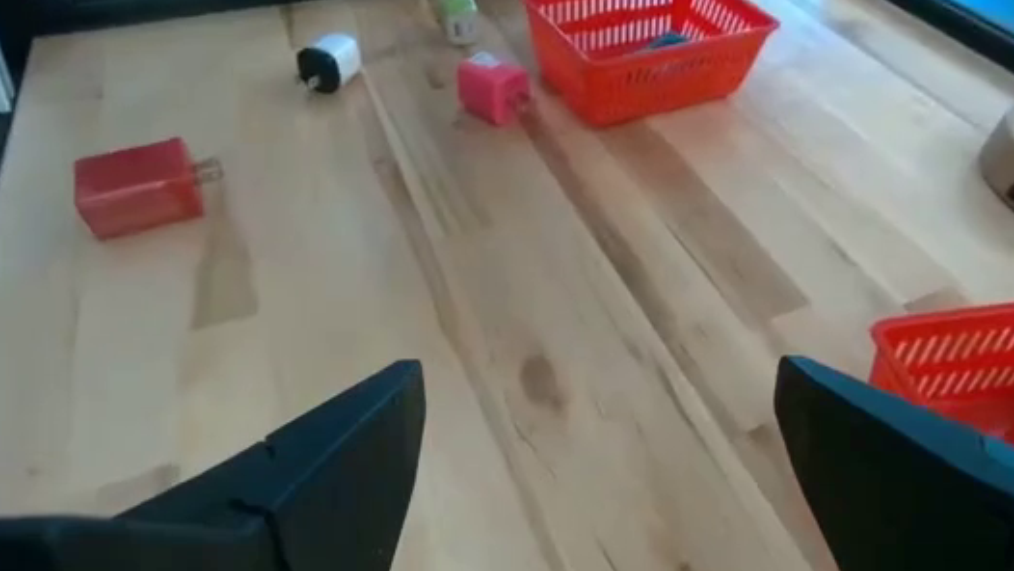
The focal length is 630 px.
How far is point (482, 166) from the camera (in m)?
0.400
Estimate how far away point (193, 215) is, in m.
0.356
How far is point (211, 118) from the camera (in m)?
0.424
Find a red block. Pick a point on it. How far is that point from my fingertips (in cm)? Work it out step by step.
Where the fingertips would meet: pixel (615, 380), depth ≈ 10.9 cm
Red block: pixel (139, 188), depth ≈ 33.5 cm
Ahead = object depth − fingertip depth = 33.5 − 10.9 = 22.6 cm
Right of the fingertips ≈ -23.6 cm
Down from the fingertips ≈ -6.5 cm
Straight-line distance = √(ahead² + right² + down²) = √(22.6² + (-23.6)² + (-6.5)²) = 33.3 cm
